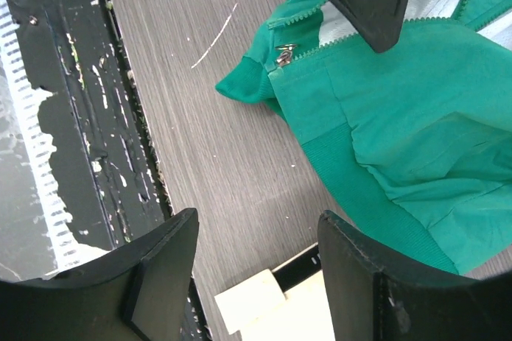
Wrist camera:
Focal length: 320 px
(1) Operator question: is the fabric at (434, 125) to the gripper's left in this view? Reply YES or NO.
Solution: NO
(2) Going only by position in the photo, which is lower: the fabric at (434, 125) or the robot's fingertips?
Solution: the robot's fingertips
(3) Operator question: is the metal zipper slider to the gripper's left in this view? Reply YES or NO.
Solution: NO
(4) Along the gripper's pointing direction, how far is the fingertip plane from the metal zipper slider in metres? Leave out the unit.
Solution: 0.142
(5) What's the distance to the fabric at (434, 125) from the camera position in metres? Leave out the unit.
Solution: 0.231
